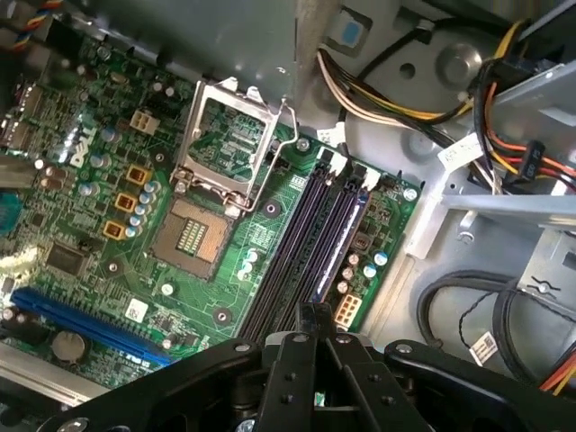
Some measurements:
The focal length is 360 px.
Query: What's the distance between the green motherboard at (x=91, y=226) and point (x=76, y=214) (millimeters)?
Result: 12 mm
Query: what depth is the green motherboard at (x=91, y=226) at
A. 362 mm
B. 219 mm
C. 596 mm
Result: B.
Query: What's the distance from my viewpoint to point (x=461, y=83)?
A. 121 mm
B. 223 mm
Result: B.
